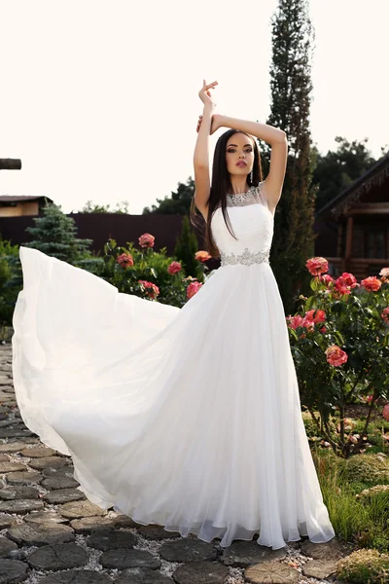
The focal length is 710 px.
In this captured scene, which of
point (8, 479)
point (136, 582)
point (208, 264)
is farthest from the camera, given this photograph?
point (208, 264)

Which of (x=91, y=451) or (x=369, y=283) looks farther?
(x=369, y=283)

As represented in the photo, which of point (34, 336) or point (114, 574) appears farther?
point (34, 336)

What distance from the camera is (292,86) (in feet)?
56.3

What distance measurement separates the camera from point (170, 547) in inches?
142

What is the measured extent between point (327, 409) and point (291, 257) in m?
10.6

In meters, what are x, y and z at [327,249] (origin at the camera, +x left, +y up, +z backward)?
(-5.09, 1.62, -27.22)

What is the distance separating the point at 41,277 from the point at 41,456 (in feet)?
5.22

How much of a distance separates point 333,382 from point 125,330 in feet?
5.51

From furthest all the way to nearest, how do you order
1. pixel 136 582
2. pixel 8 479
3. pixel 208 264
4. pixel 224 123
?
pixel 208 264 > pixel 8 479 > pixel 224 123 > pixel 136 582

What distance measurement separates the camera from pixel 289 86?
17.2 m

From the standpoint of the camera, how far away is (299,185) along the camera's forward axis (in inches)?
648

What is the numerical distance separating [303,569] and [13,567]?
1.37 meters

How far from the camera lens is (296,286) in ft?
49.3

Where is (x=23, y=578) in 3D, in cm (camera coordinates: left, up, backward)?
(78, -130, -323)

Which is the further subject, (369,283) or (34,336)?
(369,283)

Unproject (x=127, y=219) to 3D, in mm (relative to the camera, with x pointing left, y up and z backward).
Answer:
(2115, 2301, -22531)

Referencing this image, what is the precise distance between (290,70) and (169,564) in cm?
1559

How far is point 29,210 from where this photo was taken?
25750 millimetres

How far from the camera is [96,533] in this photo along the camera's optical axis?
3801 mm

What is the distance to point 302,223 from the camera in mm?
16375

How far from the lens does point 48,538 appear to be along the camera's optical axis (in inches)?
147

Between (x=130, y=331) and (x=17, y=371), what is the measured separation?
75 cm
